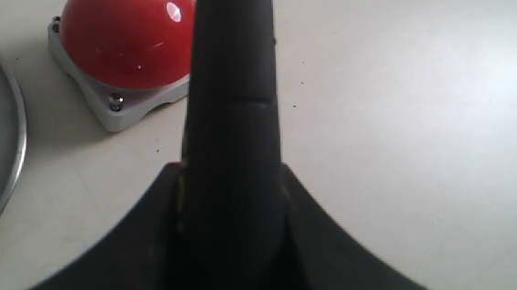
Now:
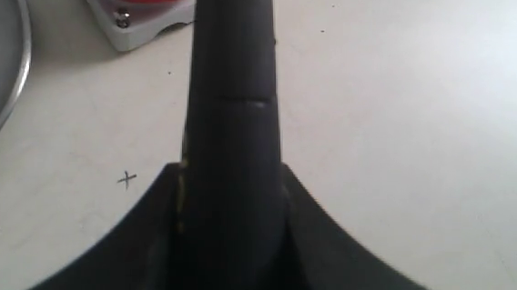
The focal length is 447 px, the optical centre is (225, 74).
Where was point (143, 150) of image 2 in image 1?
hidden
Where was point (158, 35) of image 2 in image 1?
[147, 114]
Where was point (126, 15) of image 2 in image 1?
[121, 99]
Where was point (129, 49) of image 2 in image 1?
[120, 129]
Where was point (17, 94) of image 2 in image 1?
[16, 178]
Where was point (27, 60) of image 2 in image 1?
[23, 144]
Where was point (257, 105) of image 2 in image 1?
moved
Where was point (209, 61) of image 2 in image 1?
moved
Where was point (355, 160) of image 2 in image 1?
hidden
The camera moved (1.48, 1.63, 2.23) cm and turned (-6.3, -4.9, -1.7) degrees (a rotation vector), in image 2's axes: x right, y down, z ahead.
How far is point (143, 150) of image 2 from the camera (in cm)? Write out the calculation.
Same point in image 1: hidden, so can't triangulate
Estimated depth: about 25.3 cm
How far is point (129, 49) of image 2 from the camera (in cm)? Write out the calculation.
Same point in image 1: (120, 129)
Lens distortion: small
With the camera's turn undone = (120, 129) rotated by (6.3, 4.9, 1.7) degrees = (159, 77)
Parallax in x = 159 - 129 = 30 px
Pixels from centre = 159 - 225 = -66 px
Depth = (focal length * move right - pixels from centre * move ahead) / parallax = (447 * 1.48 - (-66) * 2.23) / 30 = (661.56 - (-147.18)) / 30 = 808.74 / 30 = 27.0 cm
